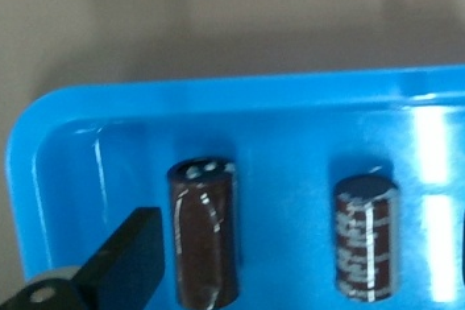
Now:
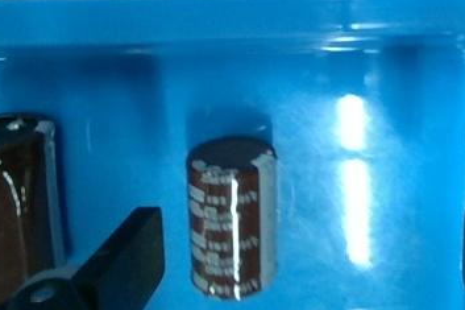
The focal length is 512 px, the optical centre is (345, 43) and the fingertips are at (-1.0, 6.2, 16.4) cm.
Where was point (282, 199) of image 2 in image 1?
[403, 224]
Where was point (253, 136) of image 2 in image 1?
[379, 175]
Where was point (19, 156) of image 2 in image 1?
[216, 190]
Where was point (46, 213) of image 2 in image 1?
[232, 232]
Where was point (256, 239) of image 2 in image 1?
[387, 255]
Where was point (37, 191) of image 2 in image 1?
[227, 216]
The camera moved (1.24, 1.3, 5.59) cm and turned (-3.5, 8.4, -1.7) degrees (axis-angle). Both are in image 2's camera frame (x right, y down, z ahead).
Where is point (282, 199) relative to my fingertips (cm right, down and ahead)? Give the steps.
Match in image 1: (403, 224)
Lens distortion: small
With the camera's turn undone = (403, 224) rotated by (3.5, -8.4, 1.7) degrees = (322, 189)
Disparity in x = 322 - 282 = 40 px
Pixels from centre = 322 - 345 = -23 px
Depth = (focal length * move right - pixels from centre * move ahead) / disparity = (512 * 1.24 - (-23) * 5.59) / 40 = (634.88 - (-128.57)) / 40 = 763.45 / 40 = 19.1 cm
Right of the camera = (x - centre x) * depth / focal length = (282 - 345) * 19.1 / 512 = -2.4 cm
Down from the camera = (y - centre y) * depth / focal length = (199 - 43) * 19.1 / 512 = 5.8 cm
From the fingertips = (right, down, depth) - fingertips = (-2.4, 5.8, 19.1) - (-1.0, 6.2, 16.4) = (-1.4, -0.4, 2.7) cm
Between the fingers? no
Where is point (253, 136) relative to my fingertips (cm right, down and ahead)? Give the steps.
Match in image 1: (379, 175)
Lens distortion: small
With the camera's turn undone = (379, 175) rotated by (3.5, -8.4, 1.7) degrees = (300, 142)
Disparity in x = 300 - 253 = 47 px
Pixels from centre = 300 - 345 = -45 px
Depth = (focal length * move right - pixels from centre * move ahead) / disparity = (512 * 1.24 - (-45) * 5.59) / 47 = (634.88 - (-251.55)) / 47 = 886.43 / 47 = 18.9 cm
Right of the camera = (x - centre x) * depth / focal length = (253 - 345) * 18.9 / 512 = -3.4 cm
Down from the camera = (y - centre y) * depth / focal length = (136 - 43) * 18.9 / 512 = 3.4 cm
From the fingertips = (right, down, depth) - fingertips = (-3.4, 3.4, 18.9) - (-1.0, 6.2, 16.4) = (-2.4, -2.8, 2.5) cm
Between the fingers? no
